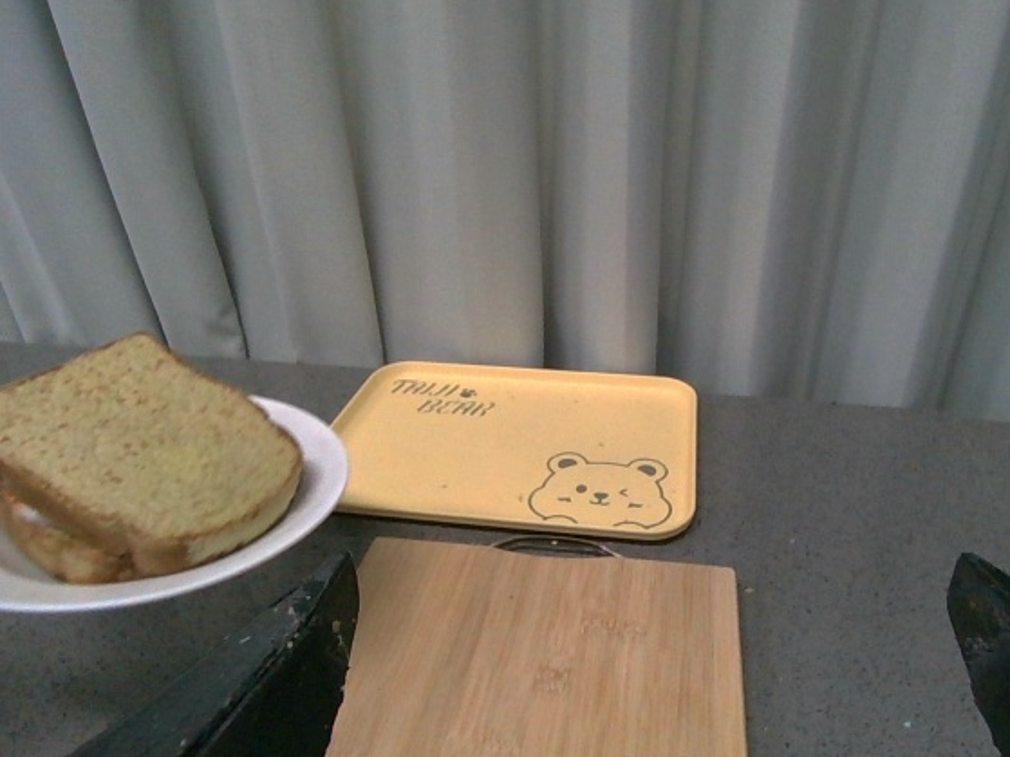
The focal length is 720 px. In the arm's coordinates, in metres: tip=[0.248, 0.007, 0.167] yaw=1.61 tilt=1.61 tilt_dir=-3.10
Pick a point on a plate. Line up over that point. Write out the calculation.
Plate: at (29, 589)
Where the gripper would land: below the picture
Gap right in the picture ~ -0.260 m
Gap up in the picture ~ 0.165 m
Picture right, in the arm's axes = (cos(yaw), sin(yaw)) = (cos(1.61), sin(1.61)) = (-0.039, 0.999)
Picture up, in the arm's axes = (-sin(yaw), cos(yaw)) = (-0.999, -0.039)
Move = gap right * picture right + gap up * picture up = -0.260 * (-0.039, 0.999) + 0.165 * (-0.999, -0.039) = (-0.155, -0.266) m
Target = tip + move = (0.248, 0.007) + (-0.155, -0.266) = (0.093, -0.259) m
Length of the move = sqrt((-0.155)**2 + (-0.266)**2) = 0.308 m
Lined up before the move (within 0.02 m)? 0.308 >= 0.02, so no
